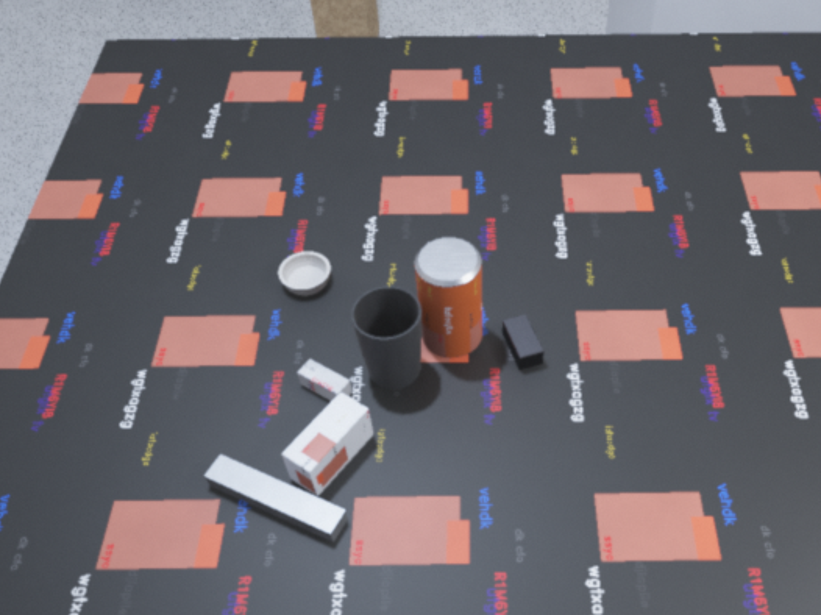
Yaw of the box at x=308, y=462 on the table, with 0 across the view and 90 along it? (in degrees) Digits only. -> 52
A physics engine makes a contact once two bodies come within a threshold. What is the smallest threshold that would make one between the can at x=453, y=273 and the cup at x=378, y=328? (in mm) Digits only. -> 7
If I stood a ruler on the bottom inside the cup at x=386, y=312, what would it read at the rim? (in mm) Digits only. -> 83
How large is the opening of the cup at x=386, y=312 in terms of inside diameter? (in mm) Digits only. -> 64
